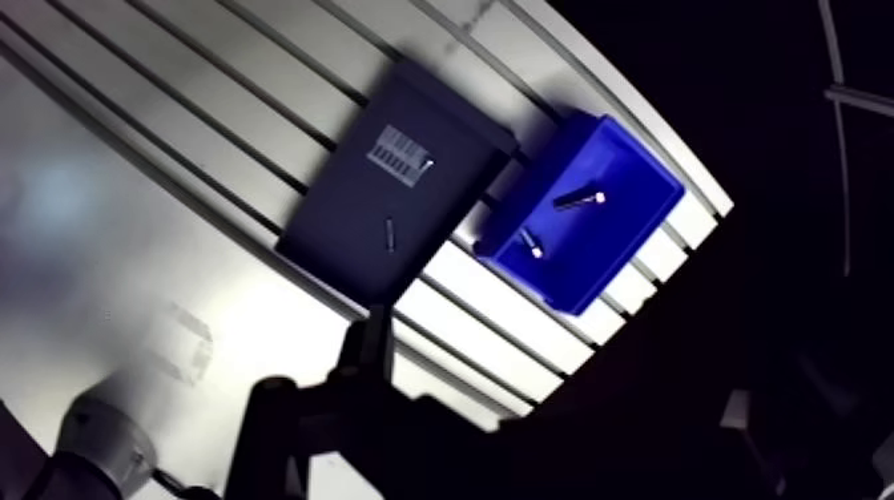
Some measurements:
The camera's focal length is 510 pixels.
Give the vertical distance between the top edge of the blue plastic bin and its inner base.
7.3 centimeters
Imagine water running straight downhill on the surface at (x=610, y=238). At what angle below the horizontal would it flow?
85°
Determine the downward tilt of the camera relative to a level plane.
68°
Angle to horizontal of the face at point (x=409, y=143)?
2°
